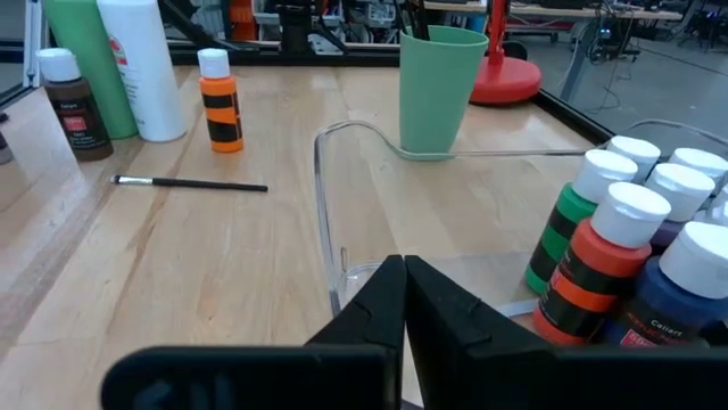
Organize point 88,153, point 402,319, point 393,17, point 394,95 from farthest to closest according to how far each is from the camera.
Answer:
point 393,17 → point 394,95 → point 88,153 → point 402,319

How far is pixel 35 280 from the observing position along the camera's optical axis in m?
0.242

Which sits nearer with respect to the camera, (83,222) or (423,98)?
(83,222)

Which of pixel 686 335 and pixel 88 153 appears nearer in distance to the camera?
pixel 686 335

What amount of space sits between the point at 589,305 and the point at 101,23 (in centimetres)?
45.2

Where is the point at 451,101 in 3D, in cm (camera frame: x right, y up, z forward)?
(8.4, 10.5, 36.6)

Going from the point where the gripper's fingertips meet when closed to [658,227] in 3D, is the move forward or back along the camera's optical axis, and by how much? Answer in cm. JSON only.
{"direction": "forward", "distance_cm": 6.0}

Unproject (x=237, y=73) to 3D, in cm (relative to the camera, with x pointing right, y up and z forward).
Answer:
(-21.5, 22.2, 61.1)

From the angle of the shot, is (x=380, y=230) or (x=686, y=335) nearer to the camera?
(x=686, y=335)

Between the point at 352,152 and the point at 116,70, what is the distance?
0.251 metres

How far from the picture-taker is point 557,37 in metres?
3.786

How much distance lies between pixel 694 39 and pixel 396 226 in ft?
16.743

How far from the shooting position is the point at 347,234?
0.299 meters

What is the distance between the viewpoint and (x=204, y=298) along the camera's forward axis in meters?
0.239

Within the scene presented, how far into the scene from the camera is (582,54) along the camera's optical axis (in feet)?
8.622

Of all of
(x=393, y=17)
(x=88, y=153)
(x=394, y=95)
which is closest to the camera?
(x=88, y=153)

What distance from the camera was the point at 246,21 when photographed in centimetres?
233.7

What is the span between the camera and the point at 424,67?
0.347 metres

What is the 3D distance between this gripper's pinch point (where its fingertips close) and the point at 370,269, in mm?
163

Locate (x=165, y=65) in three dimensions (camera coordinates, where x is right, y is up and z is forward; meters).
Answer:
(-0.200, 0.141, 0.365)

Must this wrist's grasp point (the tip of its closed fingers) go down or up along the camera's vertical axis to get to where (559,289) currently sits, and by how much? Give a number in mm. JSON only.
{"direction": "down", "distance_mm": 27}

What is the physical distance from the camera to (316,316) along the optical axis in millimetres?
234

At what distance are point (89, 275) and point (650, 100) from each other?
391.1cm

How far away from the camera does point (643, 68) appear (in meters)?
3.756

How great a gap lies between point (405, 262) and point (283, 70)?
61.2cm

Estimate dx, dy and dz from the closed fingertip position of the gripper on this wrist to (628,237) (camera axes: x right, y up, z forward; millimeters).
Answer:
(112, 4, 63)

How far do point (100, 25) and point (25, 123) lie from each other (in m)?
0.178
